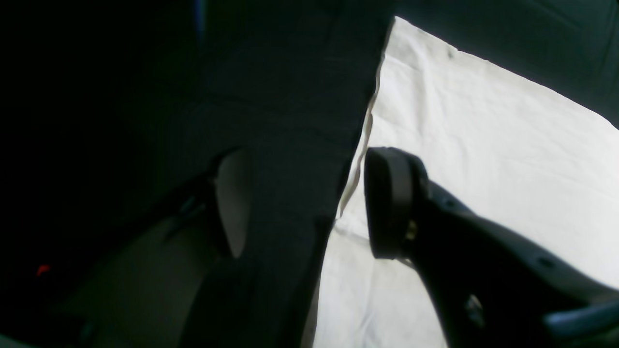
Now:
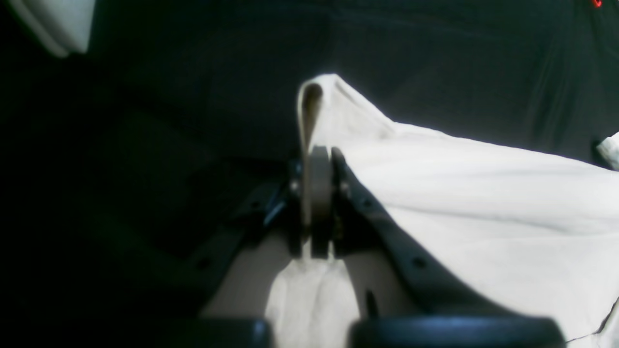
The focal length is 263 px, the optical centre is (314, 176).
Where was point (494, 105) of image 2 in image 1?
[559, 65]
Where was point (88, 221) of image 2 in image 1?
[248, 45]
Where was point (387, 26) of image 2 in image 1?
out of view
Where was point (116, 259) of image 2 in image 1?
[259, 75]
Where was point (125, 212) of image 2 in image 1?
[272, 47]
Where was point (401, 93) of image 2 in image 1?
[481, 31]
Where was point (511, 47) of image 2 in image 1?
[581, 26]
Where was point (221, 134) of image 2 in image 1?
[344, 17]
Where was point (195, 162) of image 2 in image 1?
[323, 30]
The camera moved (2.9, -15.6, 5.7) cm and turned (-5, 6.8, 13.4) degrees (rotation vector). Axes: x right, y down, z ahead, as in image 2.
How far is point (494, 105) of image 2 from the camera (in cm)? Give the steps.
Match in image 1: (559, 65)
Lens distortion: small
With the camera's turn undone = (559, 65) rotated by (5, -6.8, -13.4) degrees = (484, 0)
Shift in y = 0 − 105 = -105 px
Pixels from centre = 0 − 176 = -176 px
Depth = (focal length × move down − pixels from centre × move ahead) ÷ shift = (263 × (-15.6) − (-176) × 5.7) ÷ (-105) = (-4102.8 − (-1003.2)) ÷ (-105) = -3099.6 ÷ (-105) = 29.5 cm
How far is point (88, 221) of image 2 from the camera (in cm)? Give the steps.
Match in image 1: (248, 45)
Lens distortion: small
With the camera's turn undone = (248, 45) rotated by (5, -6.8, -13.4) degrees = (175, 33)
Shift in y = 33 − 221 = -188 px
Pixels from centre = 33 − 176 = -143 px
Depth = (focal length × move down − pixels from centre × move ahead) ÷ shift = (263 × (-15.6) − (-143) × 5.7) ÷ (-188) = (-4102.8 − (-815.1)) ÷ (-188) = -3287.7 ÷ (-188) = 17.5 cm
